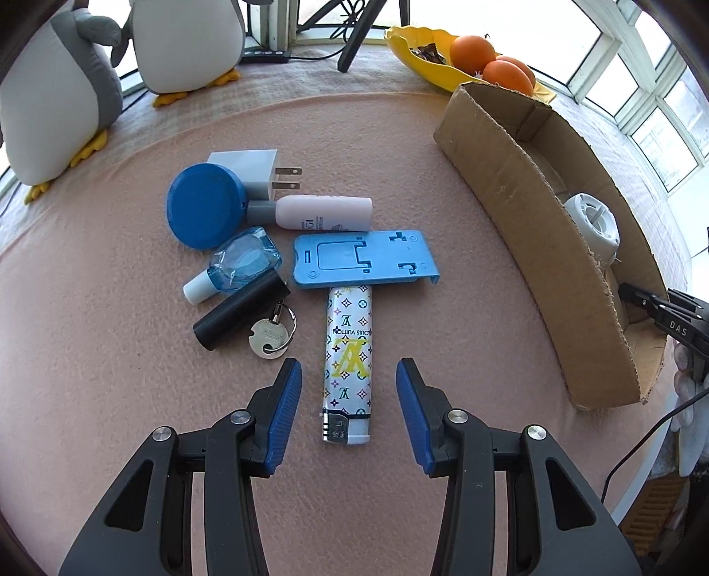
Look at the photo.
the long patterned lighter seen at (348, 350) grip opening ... 22 mm.
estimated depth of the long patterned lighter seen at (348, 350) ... 127 mm.
